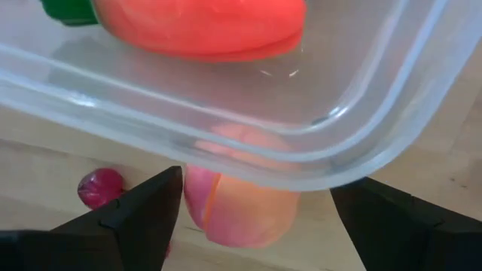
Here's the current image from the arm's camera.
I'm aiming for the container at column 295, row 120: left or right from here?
Easy: right.
